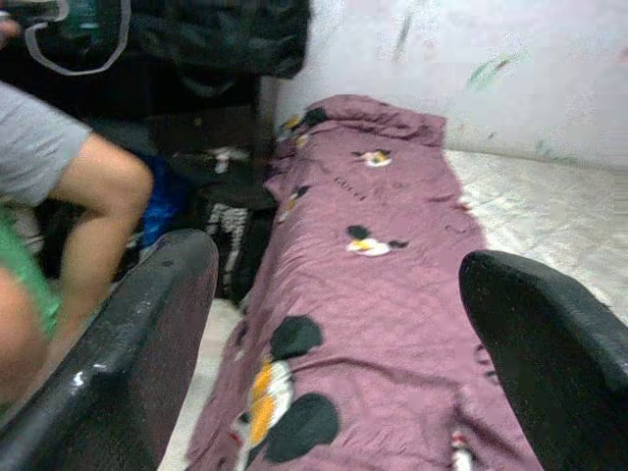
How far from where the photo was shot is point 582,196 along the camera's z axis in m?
1.26

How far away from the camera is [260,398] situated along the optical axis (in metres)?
0.56

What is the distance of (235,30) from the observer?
943 mm

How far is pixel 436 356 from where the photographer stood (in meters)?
0.59

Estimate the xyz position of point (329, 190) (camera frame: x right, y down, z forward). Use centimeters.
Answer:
(3.3, -10.9, 101.4)

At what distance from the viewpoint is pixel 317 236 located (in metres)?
0.85

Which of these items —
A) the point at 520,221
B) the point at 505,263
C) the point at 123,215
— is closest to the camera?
the point at 505,263

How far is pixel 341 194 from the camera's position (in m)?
1.01

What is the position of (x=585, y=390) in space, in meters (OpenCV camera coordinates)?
(0.042, 0.024, 0.061)

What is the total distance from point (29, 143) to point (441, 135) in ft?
3.78

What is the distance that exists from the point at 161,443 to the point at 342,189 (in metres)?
0.97

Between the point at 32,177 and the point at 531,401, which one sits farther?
the point at 32,177

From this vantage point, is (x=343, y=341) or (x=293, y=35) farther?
(x=293, y=35)

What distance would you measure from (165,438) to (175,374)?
11mm

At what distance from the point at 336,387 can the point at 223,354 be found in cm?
62.0

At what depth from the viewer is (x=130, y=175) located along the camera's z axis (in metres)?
0.84

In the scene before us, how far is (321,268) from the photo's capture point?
0.75m

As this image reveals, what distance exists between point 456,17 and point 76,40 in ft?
3.72

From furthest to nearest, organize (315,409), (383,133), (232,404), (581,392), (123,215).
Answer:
1. (383,133)
2. (123,215)
3. (232,404)
4. (315,409)
5. (581,392)

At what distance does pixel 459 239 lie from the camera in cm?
89.4

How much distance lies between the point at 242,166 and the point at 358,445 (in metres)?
0.91

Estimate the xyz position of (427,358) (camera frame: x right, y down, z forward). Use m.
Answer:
(0.162, 0.182, 0.581)

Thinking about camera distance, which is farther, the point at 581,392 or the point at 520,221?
the point at 520,221
